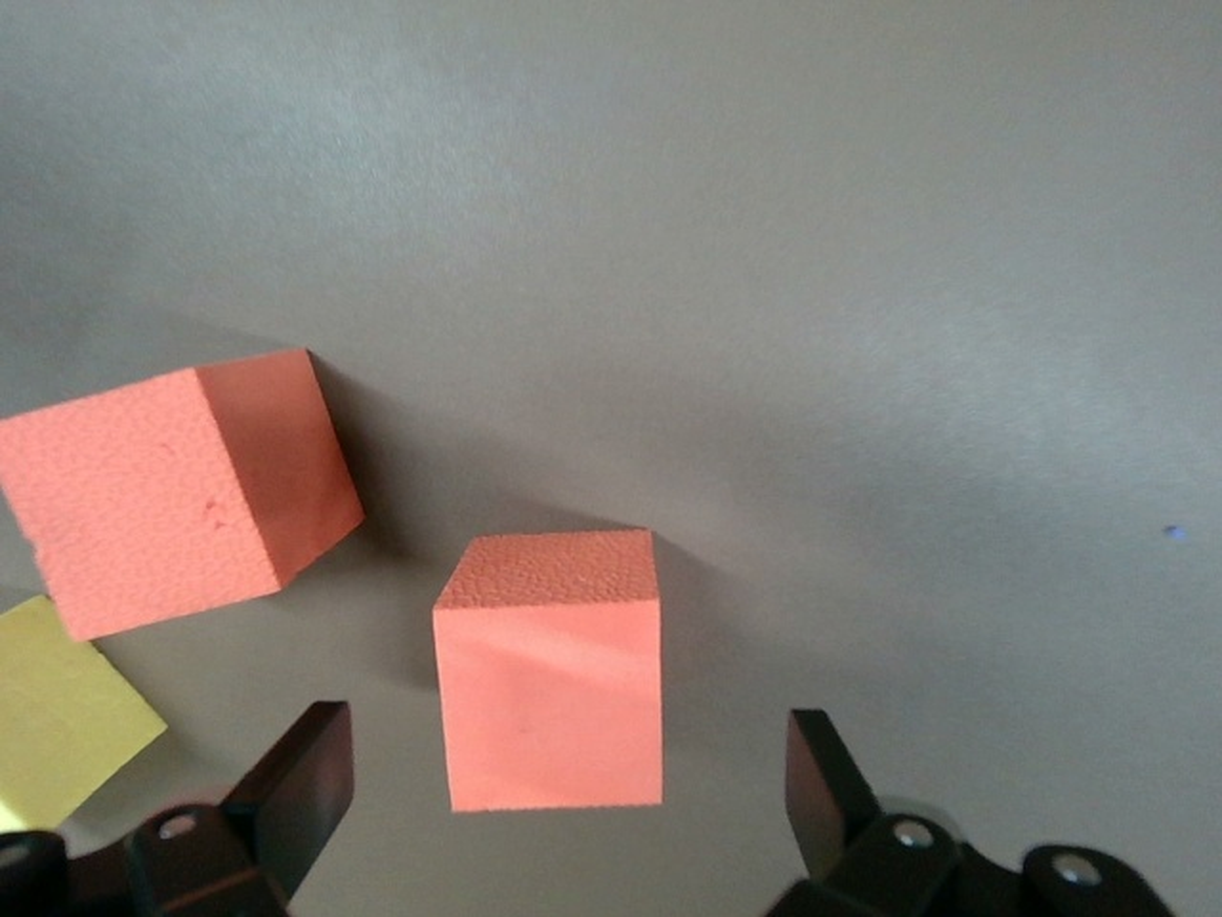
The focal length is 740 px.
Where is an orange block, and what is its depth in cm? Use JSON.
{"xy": [548, 671], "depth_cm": 19.6}
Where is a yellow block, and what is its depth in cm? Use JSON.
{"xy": [58, 719], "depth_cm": 23.5}
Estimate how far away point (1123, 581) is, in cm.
25.2
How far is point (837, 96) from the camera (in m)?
0.219
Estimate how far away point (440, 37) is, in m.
0.216
